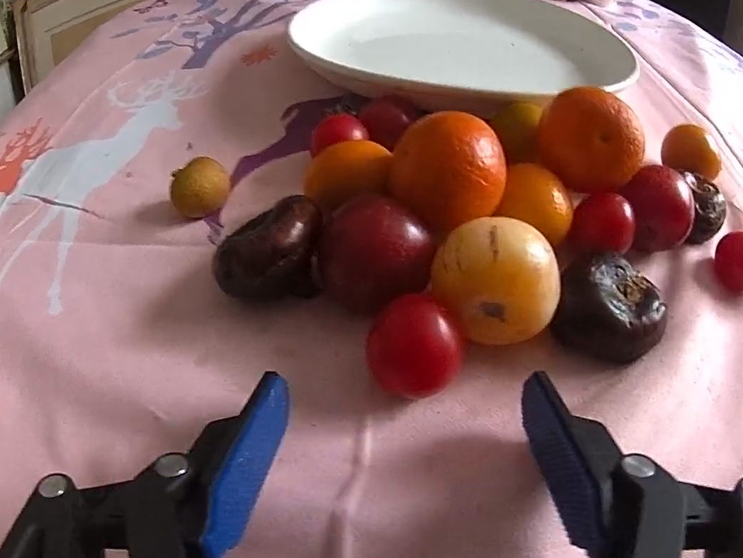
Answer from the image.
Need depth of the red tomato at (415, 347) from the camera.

I'd say 12.2 cm.

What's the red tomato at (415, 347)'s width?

Just about 2.9 cm.

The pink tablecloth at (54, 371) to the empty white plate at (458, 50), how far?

Estimated: 33.2 cm.

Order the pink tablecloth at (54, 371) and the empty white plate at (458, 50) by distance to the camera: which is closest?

It's the pink tablecloth.

